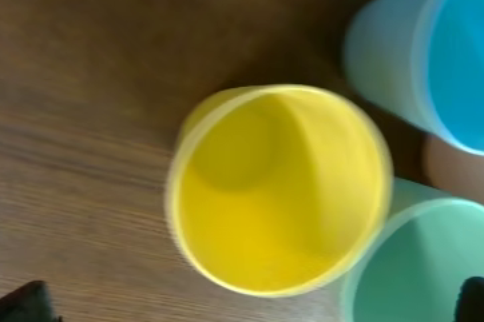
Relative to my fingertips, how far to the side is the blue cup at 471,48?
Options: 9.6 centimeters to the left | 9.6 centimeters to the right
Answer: 9.6 centimeters to the right
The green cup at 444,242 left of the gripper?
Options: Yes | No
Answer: No
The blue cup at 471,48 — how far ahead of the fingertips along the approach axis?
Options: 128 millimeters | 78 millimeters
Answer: 128 millimeters
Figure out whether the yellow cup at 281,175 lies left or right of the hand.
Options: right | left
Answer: right
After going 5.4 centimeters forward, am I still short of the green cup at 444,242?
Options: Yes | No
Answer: Yes
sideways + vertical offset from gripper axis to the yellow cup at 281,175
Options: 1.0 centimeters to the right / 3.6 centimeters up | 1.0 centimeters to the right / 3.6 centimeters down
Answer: 1.0 centimeters to the right / 3.6 centimeters down
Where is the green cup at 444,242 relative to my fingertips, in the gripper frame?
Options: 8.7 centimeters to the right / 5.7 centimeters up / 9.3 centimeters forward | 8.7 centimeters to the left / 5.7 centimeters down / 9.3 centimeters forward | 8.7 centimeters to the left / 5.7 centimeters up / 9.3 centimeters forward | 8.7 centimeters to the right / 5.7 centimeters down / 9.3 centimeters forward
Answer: 8.7 centimeters to the right / 5.7 centimeters down / 9.3 centimeters forward
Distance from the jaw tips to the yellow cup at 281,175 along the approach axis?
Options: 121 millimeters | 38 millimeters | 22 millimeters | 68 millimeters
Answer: 121 millimeters
